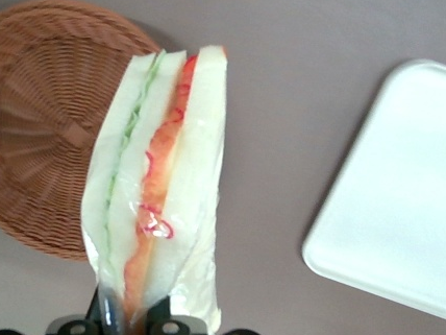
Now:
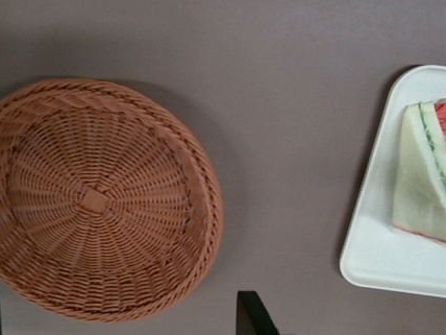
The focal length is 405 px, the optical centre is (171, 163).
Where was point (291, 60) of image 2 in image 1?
[296, 31]
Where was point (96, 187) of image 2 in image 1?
[80, 121]
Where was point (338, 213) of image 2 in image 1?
[312, 197]
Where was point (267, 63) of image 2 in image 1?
[272, 30]
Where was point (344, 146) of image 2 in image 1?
[331, 130]
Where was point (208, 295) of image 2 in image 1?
hidden
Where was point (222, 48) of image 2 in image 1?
[231, 6]
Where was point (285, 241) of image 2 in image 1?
[254, 215]
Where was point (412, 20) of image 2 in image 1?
[423, 14]
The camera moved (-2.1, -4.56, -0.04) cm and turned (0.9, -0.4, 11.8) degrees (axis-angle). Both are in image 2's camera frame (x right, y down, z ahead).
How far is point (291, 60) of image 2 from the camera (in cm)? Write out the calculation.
Same point in image 1: (296, 31)
Lens distortion: small
Corrected for the turn = (296, 31) rotated by (-0.9, 0.4, -11.8) degrees = (269, 15)
Parallax in y = 15 - 60 = -45 px
Pixels from centre = 15 - 163 = -148 px
Depth = (focal length * move down - pixels from centre * move ahead) / parallax = (405 * (-4.56) - (-148) * (-0.04)) / (-45) = (-1846.8 - 5.92) / (-45) = -1852.72 / (-45) = 41.2 cm
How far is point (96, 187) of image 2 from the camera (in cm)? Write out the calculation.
Same point in image 1: (80, 121)
Lens distortion: small
Corrected for the turn = (80, 121) rotated by (-0.9, 0.4, -11.8) degrees = (77, 147)
Parallax in y = 147 - 187 = -40 px
Pixels from centre = 147 - 163 = -16 px
Depth = (focal length * move down - pixels from centre * move ahead) / parallax = (405 * (-4.56) - (-16) * (-0.04)) / (-40) = (-1846.8 - 0.64) / (-40) = -1847.44 / (-40) = 46.2 cm
